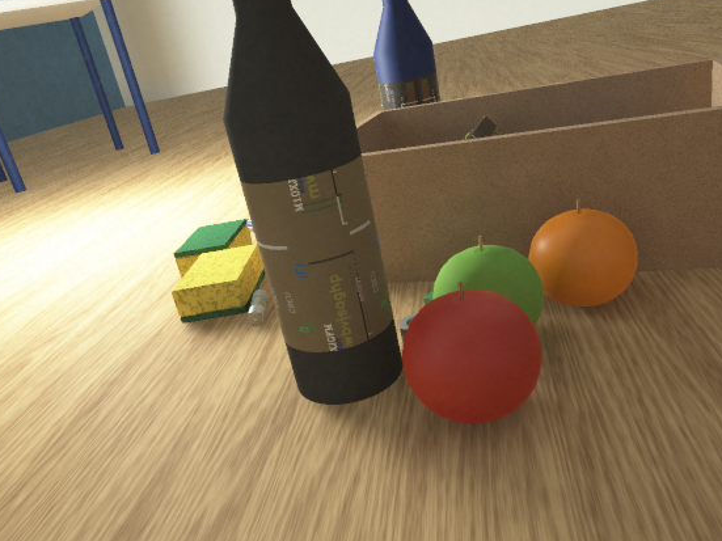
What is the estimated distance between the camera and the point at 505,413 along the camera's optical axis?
32.2 centimetres

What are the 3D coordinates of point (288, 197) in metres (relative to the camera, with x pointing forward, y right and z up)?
(0.337, -0.040, 0.041)

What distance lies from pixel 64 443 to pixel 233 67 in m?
0.278

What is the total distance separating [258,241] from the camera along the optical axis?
367 millimetres

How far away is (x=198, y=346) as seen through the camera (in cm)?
51.0

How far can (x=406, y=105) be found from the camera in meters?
0.758

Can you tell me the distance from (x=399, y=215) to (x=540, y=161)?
0.413 feet

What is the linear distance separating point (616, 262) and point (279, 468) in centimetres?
25.7

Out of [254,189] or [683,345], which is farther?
[683,345]

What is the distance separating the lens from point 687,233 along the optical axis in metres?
0.456

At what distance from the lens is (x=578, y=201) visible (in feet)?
1.390

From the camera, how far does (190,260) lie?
66.8cm

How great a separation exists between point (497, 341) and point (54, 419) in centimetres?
33.5

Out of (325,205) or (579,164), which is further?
(579,164)

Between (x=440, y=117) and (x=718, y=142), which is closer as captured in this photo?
(x=718, y=142)

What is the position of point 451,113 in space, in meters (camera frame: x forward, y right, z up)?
(0.721, 0.108, 0.188)

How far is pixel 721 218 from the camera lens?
44.4 cm

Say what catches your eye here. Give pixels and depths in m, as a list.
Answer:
- battery (257, 308): 0.526 m
- sponge (219, 284): 0.547 m
